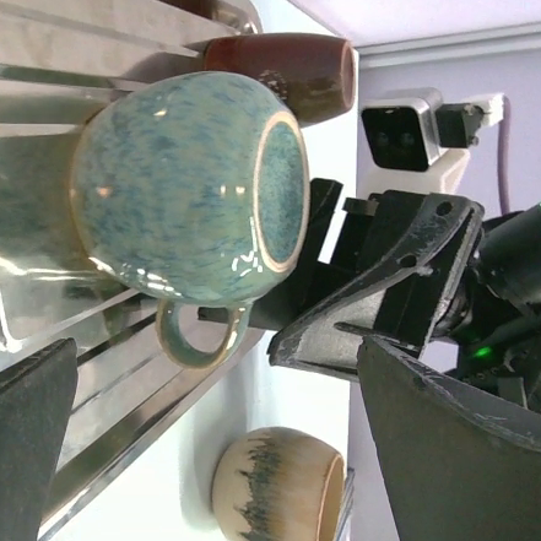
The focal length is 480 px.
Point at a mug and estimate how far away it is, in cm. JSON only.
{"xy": [189, 191], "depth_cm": 18.2}
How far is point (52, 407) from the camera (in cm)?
12.6
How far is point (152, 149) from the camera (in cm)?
18.6
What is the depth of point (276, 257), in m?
0.214
